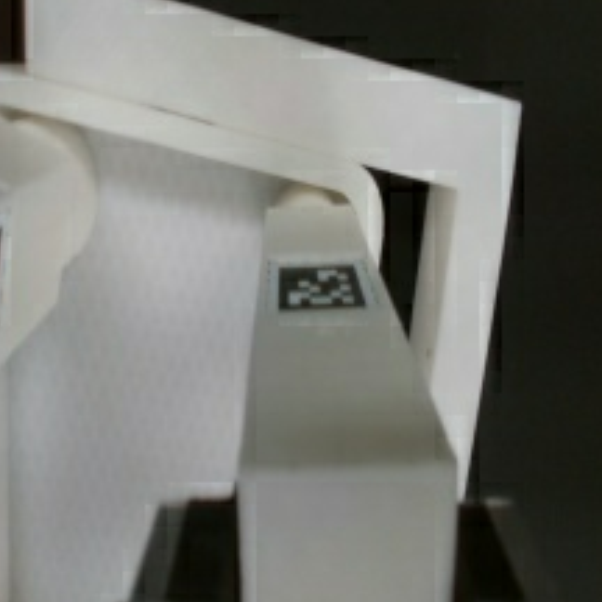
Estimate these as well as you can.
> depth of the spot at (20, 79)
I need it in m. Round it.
0.15 metres
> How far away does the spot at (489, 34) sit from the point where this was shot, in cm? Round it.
18 centimetres
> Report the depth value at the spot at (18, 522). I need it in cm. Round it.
20 centimetres
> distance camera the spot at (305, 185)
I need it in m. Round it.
0.17 metres
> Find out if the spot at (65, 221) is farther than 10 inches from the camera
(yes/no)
No
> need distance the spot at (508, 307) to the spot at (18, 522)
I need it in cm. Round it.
23 centimetres
